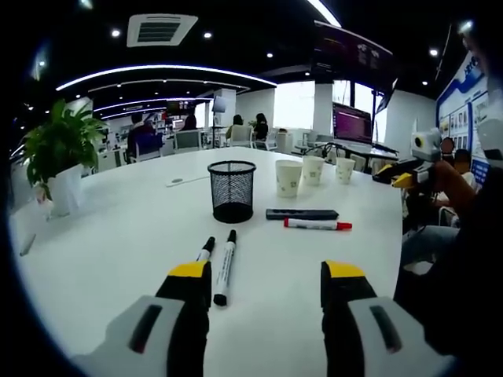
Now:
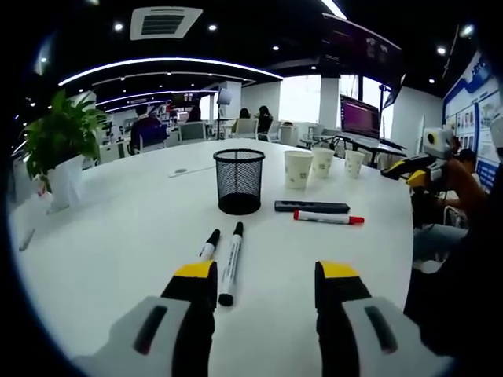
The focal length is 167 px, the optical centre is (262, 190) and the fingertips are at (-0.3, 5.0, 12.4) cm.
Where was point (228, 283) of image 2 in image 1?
[222, 285]
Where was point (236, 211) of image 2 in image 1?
[229, 220]
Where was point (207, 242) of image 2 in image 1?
[203, 248]
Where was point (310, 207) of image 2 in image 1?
[300, 215]
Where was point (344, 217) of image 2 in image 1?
[332, 224]
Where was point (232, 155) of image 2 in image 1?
[225, 167]
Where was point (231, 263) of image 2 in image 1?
[225, 268]
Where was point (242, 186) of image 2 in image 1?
[235, 196]
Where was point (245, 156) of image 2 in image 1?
[237, 168]
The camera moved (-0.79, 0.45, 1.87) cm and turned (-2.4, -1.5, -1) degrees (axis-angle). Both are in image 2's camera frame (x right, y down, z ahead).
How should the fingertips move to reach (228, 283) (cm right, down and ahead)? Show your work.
Match in image 1: (222, 285)
Lens distortion: too large to triangulate
Depth by eye ≈ 14.8 cm
Right of the camera ≈ -3.5 cm
Down from the camera ≈ 9.4 cm
Offset = (right, down, depth) − fingertips = (-3.5, 9.4, 14.8) − (-0.3, 5.0, 12.4) = (-3.2, 4.4, 2.4) cm
Between the fingers? no
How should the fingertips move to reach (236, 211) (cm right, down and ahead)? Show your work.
Match in image 1: (229, 220)
Lens distortion: small
Without the rotation = (229, 220) rotated by (2.4, 1.5, 1) degrees = (233, 212)
Shift in x = 233 − 236 = -3 px, too small to triangulate
Depth by eye ≈ 28.2 cm
Right of the camera ≈ -4.6 cm
Down from the camera ≈ 3.6 cm
Offset = (right, down, depth) − fingertips = (-4.6, 3.6, 28.2) − (-0.3, 5.0, 12.4) = (-4.3, -1.4, 15.8) cm
Between the fingers? no
